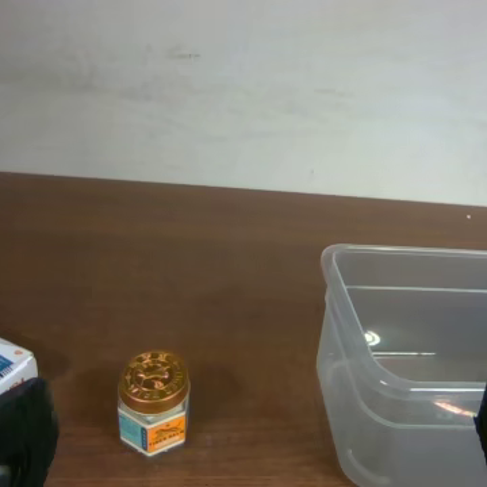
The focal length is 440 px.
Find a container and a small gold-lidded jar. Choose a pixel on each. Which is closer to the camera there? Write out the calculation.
Container: pixel (443, 317), depth ≈ 34.8 cm
Small gold-lidded jar: pixel (154, 378), depth ≈ 24.6 cm
Depths: 24.6 < 34.8
Answer: small gold-lidded jar
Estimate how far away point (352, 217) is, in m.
0.59
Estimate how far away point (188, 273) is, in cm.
43.2
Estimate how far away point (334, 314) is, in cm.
26.1
